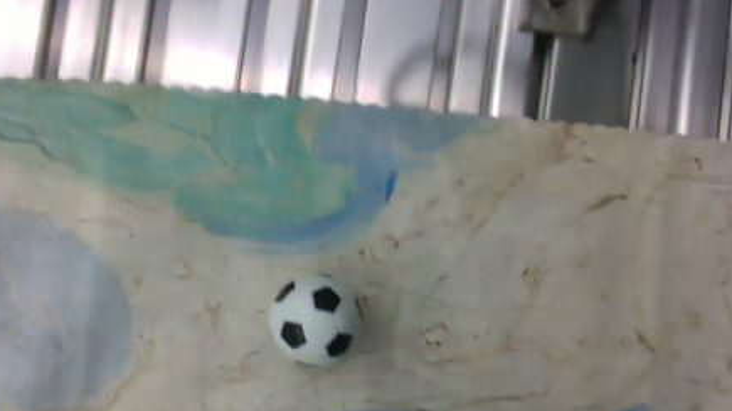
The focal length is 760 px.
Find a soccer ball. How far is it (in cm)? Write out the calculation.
Pixel: (317, 319)
Endpoints: (277, 298), (353, 341)
Span in pixels = sqrt((353 - 277)^2 + (341 - 298)^2) = 87 px
Physical span ≈ 3.2 cm
Depth = focal length * physical span / span in pixels = 760 * 3.2 / 87 = 28.0 cm
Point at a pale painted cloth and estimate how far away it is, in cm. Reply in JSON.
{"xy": [41, 238], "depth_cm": 29.6}
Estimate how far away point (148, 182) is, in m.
0.30
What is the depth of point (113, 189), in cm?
29.9
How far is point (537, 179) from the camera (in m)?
0.31
